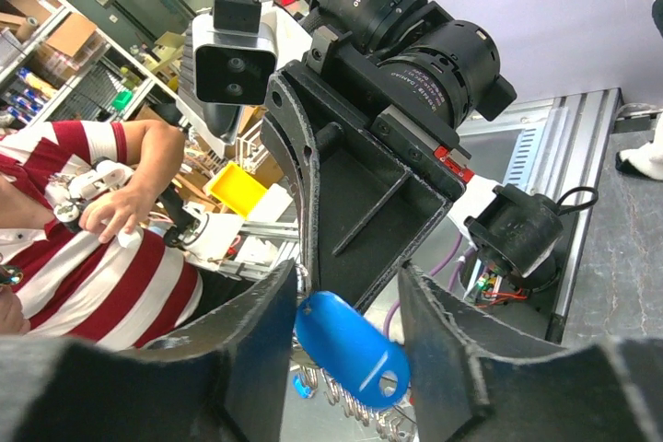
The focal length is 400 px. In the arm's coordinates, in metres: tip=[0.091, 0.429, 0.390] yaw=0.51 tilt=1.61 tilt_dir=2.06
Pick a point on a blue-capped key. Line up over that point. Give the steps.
Blue-capped key: at (346, 345)
Spot straight below the gripper: (369, 285)
Gap right in the image ≈ 0.001 m
Gap up in the image ≈ -0.031 m
Image right, in the arm's axes = (cos(yaw), sin(yaw)) = (cos(0.51), sin(0.51)) = (0.873, 0.488)
Image up, in the arm's axes = (-sin(yaw), cos(yaw)) = (-0.488, 0.873)
Move = gap right × image right + gap up × image up = 0.001 × (0.873, 0.488) + (-0.031) × (-0.488, 0.873) = (0.016, -0.027) m
New position = tip + move = (0.091, 0.429) + (0.016, -0.027) = (0.107, 0.402) m
Length of the move = √(0.016² + (-0.027)²) = 0.031 m
Lined up before moving (within 0.02 m)? 0.031 ≥ 0.02, so no
